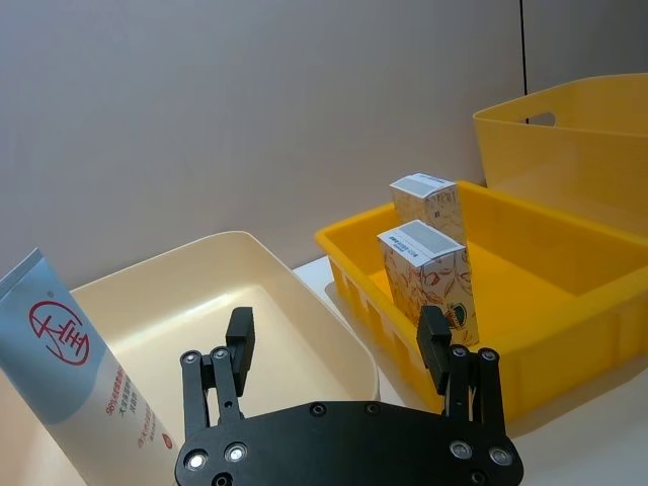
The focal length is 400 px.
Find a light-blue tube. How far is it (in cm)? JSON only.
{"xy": [71, 366], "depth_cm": 19.4}
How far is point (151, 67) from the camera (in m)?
0.389
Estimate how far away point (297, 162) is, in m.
0.474
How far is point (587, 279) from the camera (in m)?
0.306
